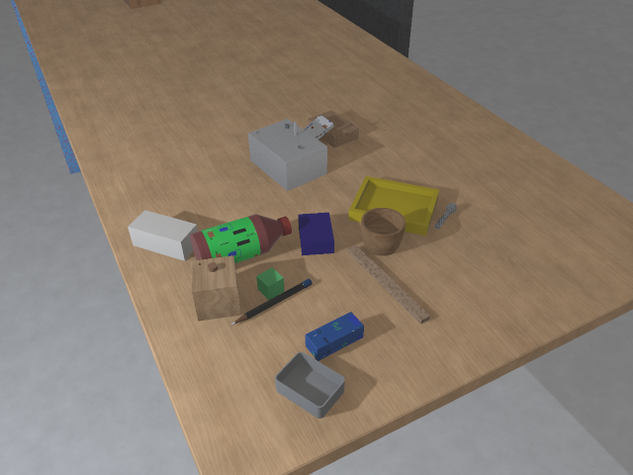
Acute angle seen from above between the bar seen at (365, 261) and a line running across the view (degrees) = 57°
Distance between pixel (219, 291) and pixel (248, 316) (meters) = 0.060 meters
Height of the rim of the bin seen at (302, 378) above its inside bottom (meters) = 0.022 meters
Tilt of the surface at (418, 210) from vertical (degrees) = 90°
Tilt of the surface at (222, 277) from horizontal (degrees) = 0°
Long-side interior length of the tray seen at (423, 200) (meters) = 0.119 meters
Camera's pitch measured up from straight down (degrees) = 49°
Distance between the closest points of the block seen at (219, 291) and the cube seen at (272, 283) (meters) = 0.029 meters
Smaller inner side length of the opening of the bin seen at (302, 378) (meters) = 0.052 meters
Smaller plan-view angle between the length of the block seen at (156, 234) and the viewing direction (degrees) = 67°
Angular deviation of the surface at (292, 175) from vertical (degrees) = 0°
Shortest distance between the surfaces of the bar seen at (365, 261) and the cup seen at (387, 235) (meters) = 0.010 meters
